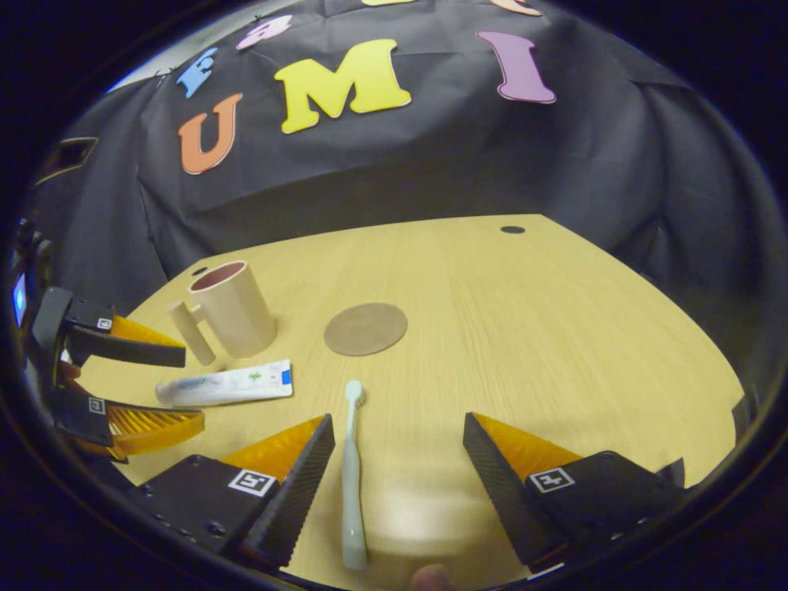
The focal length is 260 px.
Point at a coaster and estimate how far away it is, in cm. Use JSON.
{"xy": [365, 328], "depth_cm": 27.4}
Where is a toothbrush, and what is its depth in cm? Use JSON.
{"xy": [353, 476], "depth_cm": 12.7}
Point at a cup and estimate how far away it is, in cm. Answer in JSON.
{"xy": [231, 307], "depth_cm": 22.3}
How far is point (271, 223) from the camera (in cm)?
64.7
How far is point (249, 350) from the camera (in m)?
0.251
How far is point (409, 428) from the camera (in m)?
0.166
